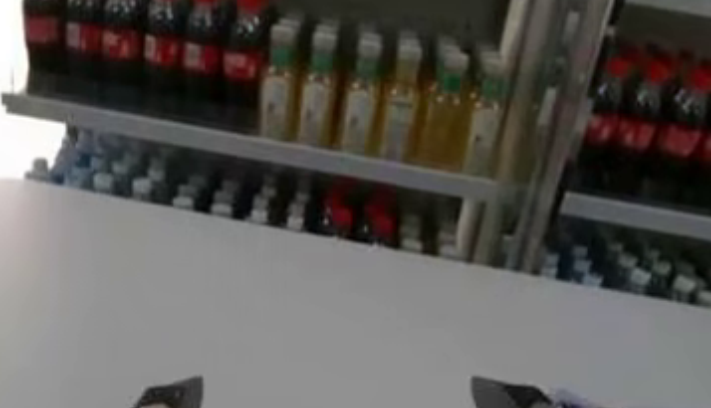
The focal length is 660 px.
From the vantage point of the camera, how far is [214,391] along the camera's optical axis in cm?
41.2

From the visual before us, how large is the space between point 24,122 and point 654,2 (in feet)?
4.910

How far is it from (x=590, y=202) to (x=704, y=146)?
0.695ft

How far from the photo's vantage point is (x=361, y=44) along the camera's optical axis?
44.13 inches

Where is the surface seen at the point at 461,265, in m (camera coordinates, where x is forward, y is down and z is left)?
(0.644, 0.060, -0.101)

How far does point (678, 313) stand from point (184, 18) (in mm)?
872

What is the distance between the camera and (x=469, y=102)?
115.7 cm

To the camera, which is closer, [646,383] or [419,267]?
[646,383]

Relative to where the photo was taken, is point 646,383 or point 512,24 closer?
point 646,383

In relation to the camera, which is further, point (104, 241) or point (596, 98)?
point (596, 98)

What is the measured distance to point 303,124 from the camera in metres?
1.158

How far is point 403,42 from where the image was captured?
114.9cm

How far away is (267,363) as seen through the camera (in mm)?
450

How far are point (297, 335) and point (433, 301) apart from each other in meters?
0.138

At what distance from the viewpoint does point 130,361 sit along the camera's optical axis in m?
0.421

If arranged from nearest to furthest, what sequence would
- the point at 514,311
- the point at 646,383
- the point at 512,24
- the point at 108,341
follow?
the point at 108,341 < the point at 646,383 < the point at 514,311 < the point at 512,24

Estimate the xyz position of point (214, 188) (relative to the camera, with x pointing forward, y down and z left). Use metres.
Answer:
(1.323, -0.032, 0.291)

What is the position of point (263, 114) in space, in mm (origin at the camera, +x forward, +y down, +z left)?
(1154, -158, 164)

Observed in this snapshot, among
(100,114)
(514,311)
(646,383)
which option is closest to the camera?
(646,383)

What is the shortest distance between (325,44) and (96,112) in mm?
422

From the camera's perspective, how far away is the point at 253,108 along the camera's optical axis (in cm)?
116.1

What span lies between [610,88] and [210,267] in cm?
83.7

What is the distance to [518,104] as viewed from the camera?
1128 millimetres
